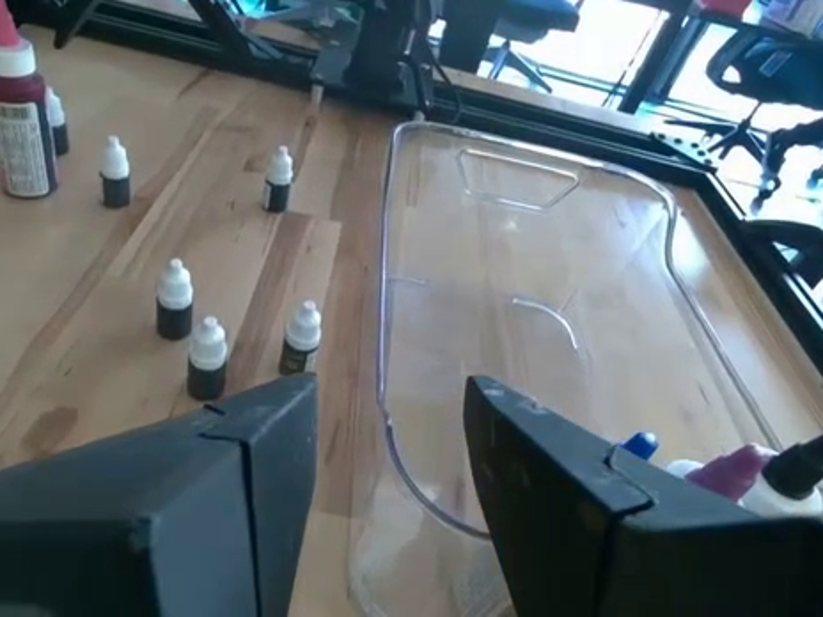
Q1. Homework: given the wrist camera view, must the robot's hand move up or down to point directly at the larger red bottle at (11, 84)?
A1. up

Q2. Tell me the sideways offset of the larger red bottle at (11, 84) relative to the end effector. [cm]
A2. 20.2 left

Q3. Range to the larger red bottle at (11, 84) in cm? Leave out the unit.
A3. 32.8

